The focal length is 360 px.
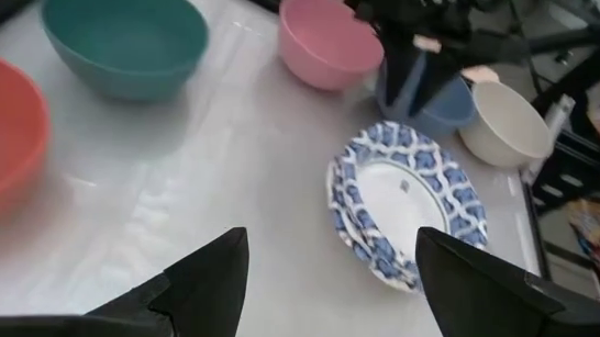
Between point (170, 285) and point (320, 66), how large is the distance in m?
0.425

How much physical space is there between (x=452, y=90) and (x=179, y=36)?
427mm

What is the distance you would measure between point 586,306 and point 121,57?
0.462 metres

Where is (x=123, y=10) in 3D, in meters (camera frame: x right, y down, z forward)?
(-0.205, -0.184, 0.417)

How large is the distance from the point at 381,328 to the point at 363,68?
0.344 metres

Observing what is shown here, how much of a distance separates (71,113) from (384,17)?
323 mm

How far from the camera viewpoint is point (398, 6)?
0.316m

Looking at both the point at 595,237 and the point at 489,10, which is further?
the point at 595,237

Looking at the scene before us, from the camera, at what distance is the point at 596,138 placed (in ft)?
2.998

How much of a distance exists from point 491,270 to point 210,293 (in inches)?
2.35

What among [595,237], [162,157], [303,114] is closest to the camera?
[162,157]

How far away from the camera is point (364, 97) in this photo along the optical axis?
0.582m

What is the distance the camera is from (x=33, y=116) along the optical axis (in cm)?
28.8

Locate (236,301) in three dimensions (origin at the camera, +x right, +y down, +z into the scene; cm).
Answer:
(-1.7, 3.5, 9.1)

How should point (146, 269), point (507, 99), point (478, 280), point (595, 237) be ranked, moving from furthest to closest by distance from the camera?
point (595, 237) > point (507, 99) > point (146, 269) > point (478, 280)

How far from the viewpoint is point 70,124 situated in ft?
1.168

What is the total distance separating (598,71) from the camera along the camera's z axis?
704 millimetres

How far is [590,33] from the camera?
672 mm

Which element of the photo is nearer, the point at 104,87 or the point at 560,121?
the point at 104,87

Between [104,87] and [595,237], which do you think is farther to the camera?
[595,237]

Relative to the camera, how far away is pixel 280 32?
485mm

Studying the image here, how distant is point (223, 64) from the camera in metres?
0.493

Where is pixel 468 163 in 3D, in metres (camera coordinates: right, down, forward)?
(0.282, -0.009, 0.593)
